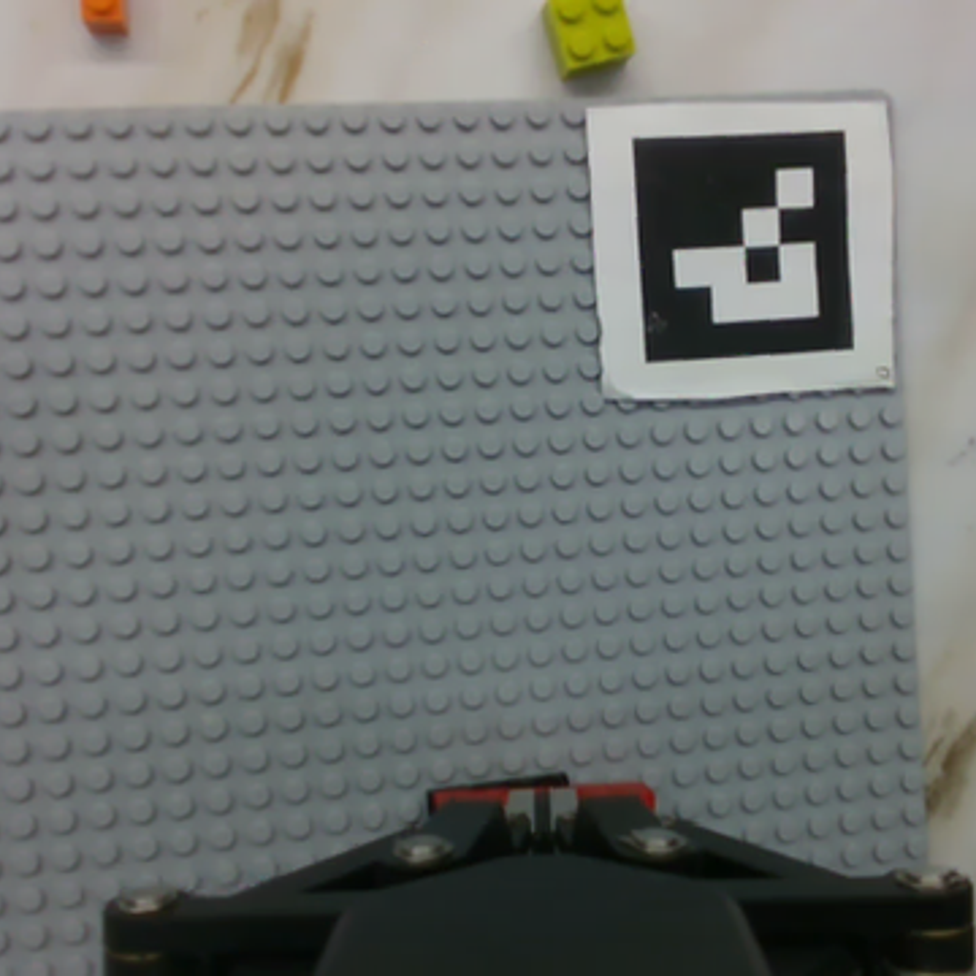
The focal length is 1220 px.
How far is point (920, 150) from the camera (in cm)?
29.1
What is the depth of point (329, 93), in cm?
26.5
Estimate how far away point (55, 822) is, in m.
0.259
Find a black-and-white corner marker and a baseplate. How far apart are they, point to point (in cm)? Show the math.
Black-and-white corner marker: pixel (736, 185), depth ≈ 28.0 cm
Baseplate: pixel (201, 546), depth ≈ 26.2 cm
Gap in the image plane ≈ 14.2 cm
Depth gap = 28.0 - 26.2 = 1.8 cm
Total distance = sqrt(gap in the image plane^2 + depth gap^2) = sqrt(14.2^2 + 1.8^2) = 14.3 cm
